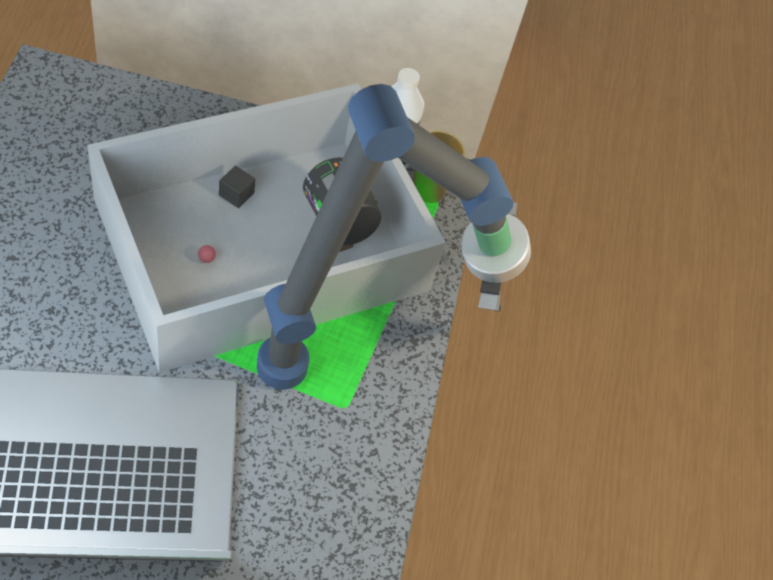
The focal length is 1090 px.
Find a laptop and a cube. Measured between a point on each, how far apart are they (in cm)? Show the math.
Laptop: pixel (116, 466), depth ≈ 134.1 cm
Cube: pixel (236, 186), depth ≈ 156.6 cm
Gap across the image ≈ 38.3 cm
Depth gap = 156.6 - 134.1 = 22.5 cm
Total distance = √(gap across the image² + depth gap²) = √(38.3² + 22.5²) = 44.4 cm
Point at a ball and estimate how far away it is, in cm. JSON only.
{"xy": [207, 254], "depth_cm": 151.3}
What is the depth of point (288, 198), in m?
1.615
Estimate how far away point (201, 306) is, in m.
1.358
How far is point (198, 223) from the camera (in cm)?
156.6
